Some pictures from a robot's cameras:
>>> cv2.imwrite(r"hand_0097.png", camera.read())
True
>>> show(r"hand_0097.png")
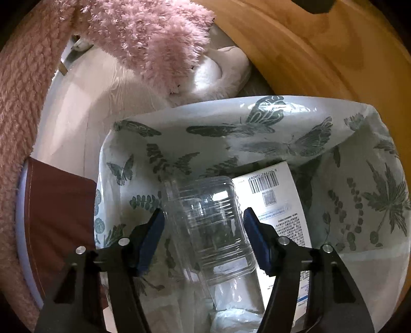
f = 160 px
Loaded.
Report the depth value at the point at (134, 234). 8.2 centimetres
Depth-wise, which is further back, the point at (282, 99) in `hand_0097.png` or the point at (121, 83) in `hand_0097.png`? The point at (121, 83) in `hand_0097.png`
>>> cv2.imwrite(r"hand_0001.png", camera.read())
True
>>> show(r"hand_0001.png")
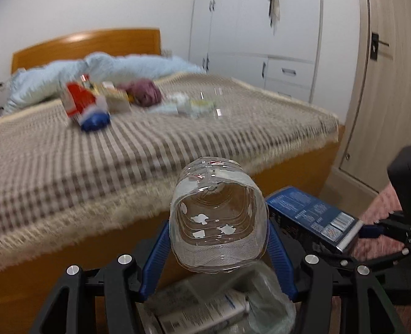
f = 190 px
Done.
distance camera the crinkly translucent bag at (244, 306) 35.4 centimetres
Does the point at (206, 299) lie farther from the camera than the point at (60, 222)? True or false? True
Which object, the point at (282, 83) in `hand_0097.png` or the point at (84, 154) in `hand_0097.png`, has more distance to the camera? The point at (84, 154) in `hand_0097.png`
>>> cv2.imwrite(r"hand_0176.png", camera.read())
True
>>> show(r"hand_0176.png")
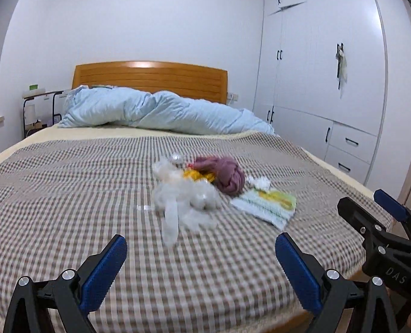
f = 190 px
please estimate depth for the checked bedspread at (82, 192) 31.4 centimetres
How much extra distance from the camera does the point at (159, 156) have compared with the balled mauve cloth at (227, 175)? 18.1 centimetres
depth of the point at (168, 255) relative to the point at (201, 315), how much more 6.8 centimetres
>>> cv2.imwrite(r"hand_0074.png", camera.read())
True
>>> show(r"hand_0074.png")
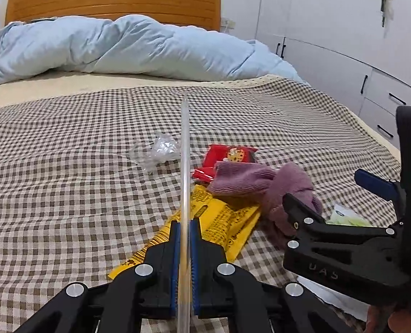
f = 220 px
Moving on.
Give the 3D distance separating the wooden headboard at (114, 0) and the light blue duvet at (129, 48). 111.5 centimetres
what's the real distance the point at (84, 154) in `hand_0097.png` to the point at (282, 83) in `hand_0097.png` 54.1 centimetres
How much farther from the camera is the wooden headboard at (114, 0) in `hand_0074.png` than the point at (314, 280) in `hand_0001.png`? 116.1 centimetres
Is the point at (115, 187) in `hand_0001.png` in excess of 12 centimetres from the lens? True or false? True
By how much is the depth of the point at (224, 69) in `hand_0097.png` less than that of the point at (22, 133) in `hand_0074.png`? 6.6 centimetres
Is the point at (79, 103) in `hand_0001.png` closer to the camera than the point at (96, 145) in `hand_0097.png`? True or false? True
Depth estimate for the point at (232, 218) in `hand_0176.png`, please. 31.9 centimetres
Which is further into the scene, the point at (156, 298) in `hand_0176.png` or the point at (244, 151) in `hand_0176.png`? The point at (244, 151) in `hand_0176.png`
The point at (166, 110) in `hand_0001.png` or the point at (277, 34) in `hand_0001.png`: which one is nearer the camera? The point at (166, 110) in `hand_0001.png`
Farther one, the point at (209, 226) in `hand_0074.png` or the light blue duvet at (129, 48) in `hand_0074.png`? The light blue duvet at (129, 48) in `hand_0074.png`
